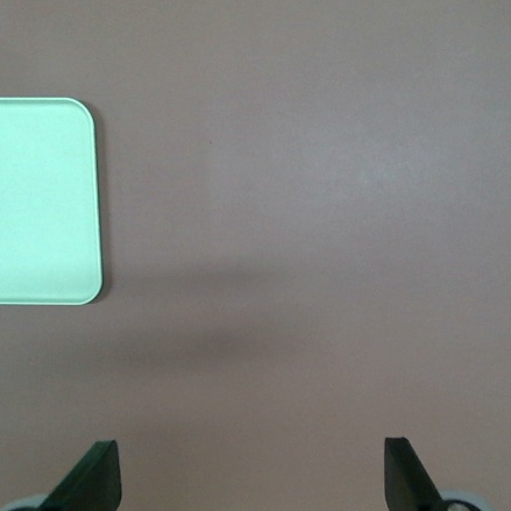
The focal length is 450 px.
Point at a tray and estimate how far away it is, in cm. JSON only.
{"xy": [4, 191], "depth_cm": 58.8}
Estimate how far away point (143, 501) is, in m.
0.66
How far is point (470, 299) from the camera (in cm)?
59.9
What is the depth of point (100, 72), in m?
0.56
